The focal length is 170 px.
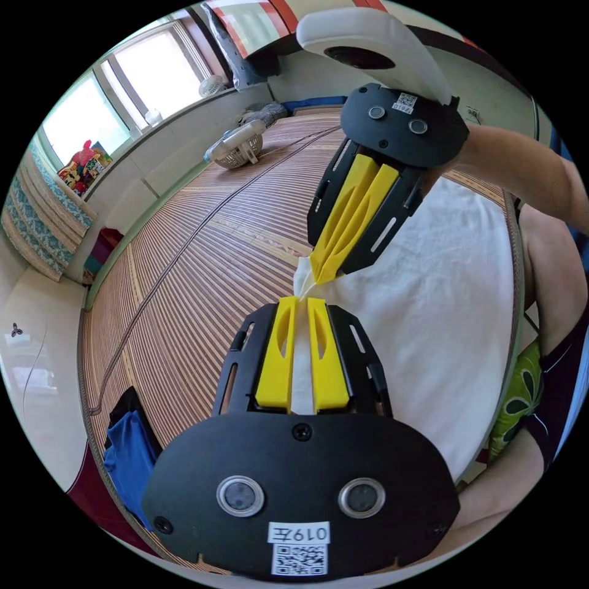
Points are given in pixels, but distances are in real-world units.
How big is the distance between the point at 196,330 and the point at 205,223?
1.164 feet

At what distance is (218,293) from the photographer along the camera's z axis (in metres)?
0.318

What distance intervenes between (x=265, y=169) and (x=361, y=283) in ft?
1.976

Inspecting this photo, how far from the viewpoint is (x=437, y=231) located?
25.3 centimetres

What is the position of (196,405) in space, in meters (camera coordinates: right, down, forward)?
(-0.176, 0.184, 0.235)

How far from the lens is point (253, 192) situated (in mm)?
459

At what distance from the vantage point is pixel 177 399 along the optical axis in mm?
248

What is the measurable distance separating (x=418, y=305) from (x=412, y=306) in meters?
0.011

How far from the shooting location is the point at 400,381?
0.594 feet

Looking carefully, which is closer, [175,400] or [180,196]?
[175,400]

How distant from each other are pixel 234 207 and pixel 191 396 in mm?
487

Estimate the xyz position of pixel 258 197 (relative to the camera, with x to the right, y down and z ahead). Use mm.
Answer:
(-112, -294, 437)

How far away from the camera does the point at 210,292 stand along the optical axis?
0.327 m

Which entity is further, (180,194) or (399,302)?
(180,194)

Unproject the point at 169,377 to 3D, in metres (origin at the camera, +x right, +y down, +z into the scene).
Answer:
(-0.262, 0.159, 0.273)

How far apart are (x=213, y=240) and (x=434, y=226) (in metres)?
0.509

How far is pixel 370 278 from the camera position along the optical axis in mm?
243

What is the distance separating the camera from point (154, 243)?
57.1 cm

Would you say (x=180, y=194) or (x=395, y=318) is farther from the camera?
(x=180, y=194)

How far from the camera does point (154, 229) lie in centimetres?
66.1

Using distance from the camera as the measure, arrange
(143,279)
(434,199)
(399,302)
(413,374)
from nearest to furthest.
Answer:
(413,374)
(399,302)
(434,199)
(143,279)

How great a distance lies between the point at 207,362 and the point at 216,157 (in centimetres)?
85.9

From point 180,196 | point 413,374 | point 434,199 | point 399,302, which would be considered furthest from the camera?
point 180,196
